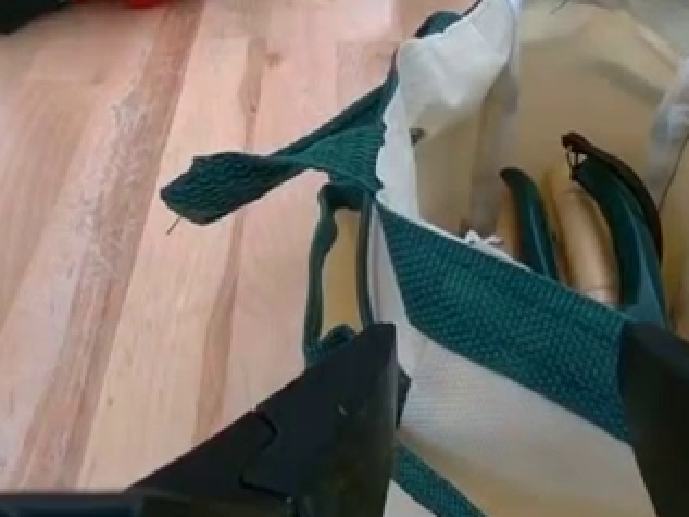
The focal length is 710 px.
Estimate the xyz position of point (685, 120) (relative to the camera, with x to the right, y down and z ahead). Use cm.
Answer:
(11.4, -4.6, 22.0)

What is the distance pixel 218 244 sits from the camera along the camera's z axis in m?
0.346

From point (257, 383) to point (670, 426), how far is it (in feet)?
0.730

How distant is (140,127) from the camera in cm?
41.2

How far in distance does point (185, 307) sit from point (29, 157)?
14.3 centimetres

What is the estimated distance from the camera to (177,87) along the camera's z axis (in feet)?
1.445

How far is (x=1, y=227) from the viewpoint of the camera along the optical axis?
35.7cm

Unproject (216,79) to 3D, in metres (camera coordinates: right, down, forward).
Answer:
(-0.078, -0.112, 0.446)

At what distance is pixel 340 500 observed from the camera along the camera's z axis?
0.239 feet

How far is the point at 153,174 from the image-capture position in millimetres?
383

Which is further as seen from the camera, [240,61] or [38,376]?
[240,61]

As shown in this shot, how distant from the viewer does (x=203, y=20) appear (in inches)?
19.64

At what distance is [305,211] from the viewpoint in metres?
0.362

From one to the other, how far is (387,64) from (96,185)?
19.7 cm

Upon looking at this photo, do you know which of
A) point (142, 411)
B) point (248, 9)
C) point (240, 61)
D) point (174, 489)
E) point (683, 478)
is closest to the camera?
point (174, 489)

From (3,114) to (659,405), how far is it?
1.379 feet

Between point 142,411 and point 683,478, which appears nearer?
point 683,478
